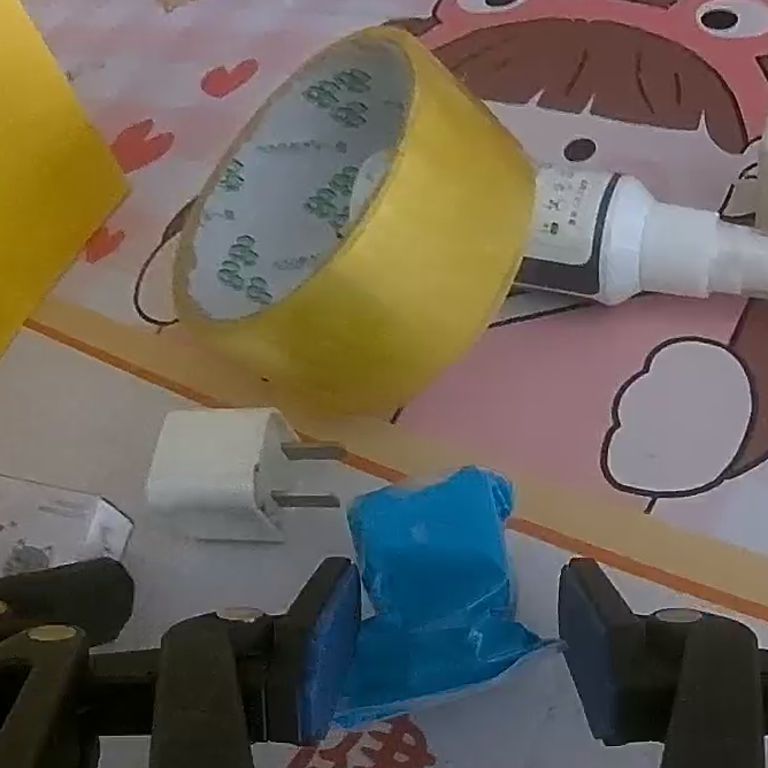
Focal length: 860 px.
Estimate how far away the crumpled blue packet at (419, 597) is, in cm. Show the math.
Actual size ≈ 3.5 cm
Edge pixels: (397, 486), (440, 697)
Apparent size = √((440 - 397)² + (697 - 486)²) = 215 px
Depth = focal length × actual size / apparent size = 860 × 3.5 / 215 = 14.0 cm
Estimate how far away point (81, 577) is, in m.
0.16
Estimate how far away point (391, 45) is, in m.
0.20
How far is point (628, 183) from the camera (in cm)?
19.9
